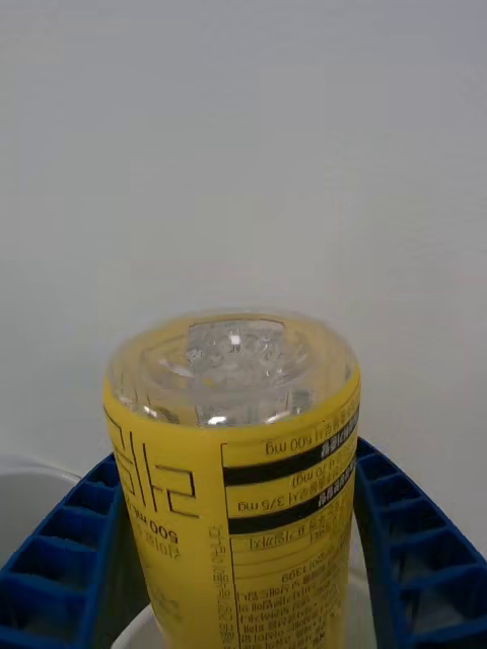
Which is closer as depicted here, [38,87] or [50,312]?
[38,87]

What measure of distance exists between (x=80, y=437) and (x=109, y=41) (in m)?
0.252

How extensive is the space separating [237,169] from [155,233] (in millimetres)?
53

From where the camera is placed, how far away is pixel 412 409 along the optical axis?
196 millimetres

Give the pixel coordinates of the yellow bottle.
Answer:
(244, 487)

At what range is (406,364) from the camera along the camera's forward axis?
0.187 meters

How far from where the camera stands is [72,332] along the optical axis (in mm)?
248

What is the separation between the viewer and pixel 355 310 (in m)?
0.184

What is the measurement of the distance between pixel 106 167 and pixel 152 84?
0.044 meters

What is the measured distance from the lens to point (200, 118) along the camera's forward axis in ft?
0.551

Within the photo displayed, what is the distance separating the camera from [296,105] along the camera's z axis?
0.514 ft

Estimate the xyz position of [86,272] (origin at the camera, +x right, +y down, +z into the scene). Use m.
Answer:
(-0.087, -0.030, 0.223)

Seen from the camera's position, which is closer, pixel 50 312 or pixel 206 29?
pixel 206 29

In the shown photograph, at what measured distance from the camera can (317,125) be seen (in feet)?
0.516

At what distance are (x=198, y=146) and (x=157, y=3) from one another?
0.180 ft

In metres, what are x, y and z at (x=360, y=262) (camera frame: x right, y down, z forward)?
(0.052, -0.028, 0.173)

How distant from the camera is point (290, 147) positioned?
0.163 meters

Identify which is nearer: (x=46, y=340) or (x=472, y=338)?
(x=472, y=338)
